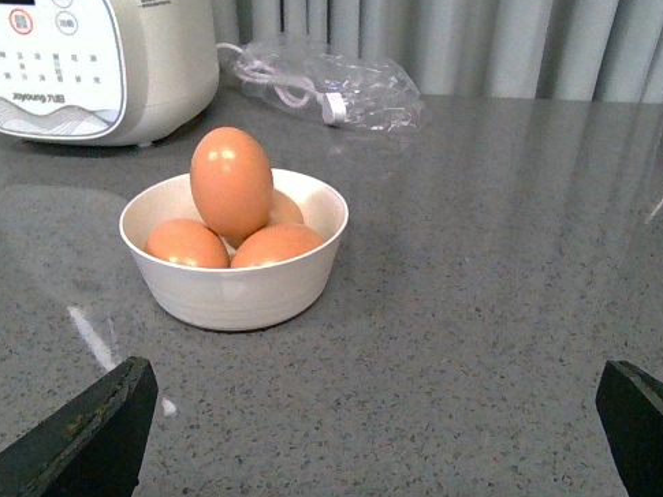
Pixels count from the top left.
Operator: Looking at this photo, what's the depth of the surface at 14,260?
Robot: About 12.9 inches
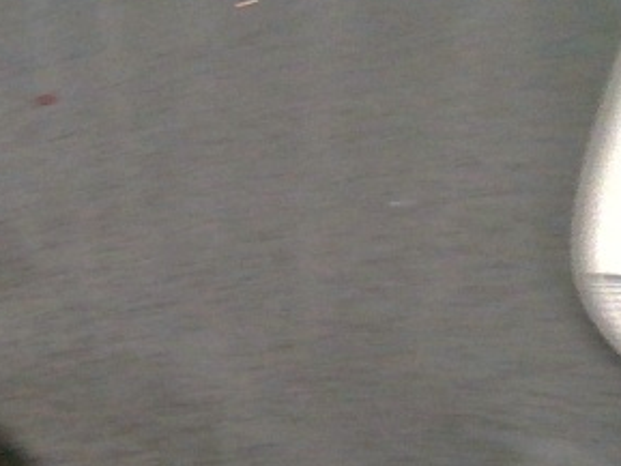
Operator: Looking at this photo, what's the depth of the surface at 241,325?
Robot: About 12.4 inches
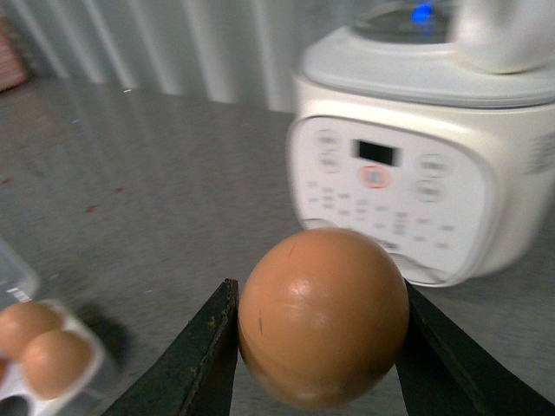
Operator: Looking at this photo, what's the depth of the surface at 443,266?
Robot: About 9.7 inches
